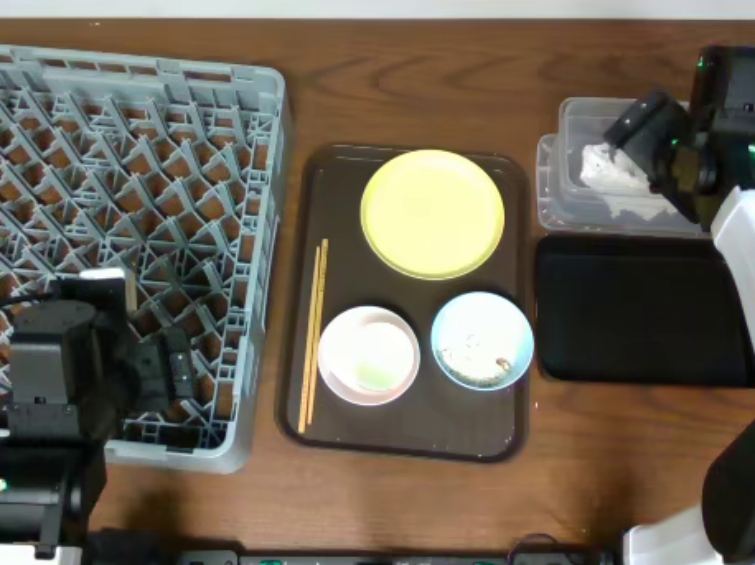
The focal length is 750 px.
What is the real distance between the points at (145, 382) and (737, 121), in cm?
53.3
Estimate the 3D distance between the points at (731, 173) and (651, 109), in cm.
21.9
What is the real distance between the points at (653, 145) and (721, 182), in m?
0.18
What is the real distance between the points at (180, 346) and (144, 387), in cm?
4.7
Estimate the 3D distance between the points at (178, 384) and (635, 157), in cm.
48.7
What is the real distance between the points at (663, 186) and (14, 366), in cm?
60.8
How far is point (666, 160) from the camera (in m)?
0.69
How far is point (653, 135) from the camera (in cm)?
72.8
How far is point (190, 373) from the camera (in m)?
0.67
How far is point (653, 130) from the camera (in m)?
0.73
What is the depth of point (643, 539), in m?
0.65
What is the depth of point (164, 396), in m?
0.65
